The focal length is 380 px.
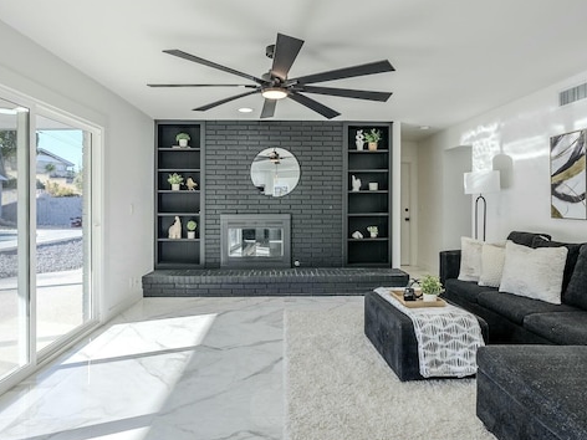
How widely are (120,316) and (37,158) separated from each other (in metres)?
2.03

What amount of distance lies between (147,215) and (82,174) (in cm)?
166

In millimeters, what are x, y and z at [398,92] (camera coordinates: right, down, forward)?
(1153, -1405, 4148)

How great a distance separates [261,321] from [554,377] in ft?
9.08

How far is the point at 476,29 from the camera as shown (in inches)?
101

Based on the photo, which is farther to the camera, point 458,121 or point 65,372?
point 458,121

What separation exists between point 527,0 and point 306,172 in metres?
3.81

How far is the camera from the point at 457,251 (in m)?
4.33

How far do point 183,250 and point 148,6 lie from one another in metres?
4.12

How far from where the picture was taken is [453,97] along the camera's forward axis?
4.34 m

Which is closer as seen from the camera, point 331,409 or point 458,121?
point 331,409

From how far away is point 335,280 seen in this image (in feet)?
17.1

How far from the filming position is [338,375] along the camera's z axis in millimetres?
2775

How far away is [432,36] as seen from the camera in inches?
107

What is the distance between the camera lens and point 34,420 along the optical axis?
2259 mm

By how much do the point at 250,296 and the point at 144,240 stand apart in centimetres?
165

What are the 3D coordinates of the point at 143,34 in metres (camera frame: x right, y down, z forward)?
(-1.06, -1.32, 2.64)

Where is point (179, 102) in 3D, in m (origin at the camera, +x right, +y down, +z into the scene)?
(-1.37, -1.42, 4.52)

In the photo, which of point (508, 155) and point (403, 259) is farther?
point (403, 259)

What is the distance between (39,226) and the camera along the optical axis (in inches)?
119

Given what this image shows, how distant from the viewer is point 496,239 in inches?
190

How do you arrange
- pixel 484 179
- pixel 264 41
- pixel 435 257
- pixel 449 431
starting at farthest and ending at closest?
pixel 435 257, pixel 484 179, pixel 264 41, pixel 449 431

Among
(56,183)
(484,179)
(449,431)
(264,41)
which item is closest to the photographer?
(449,431)
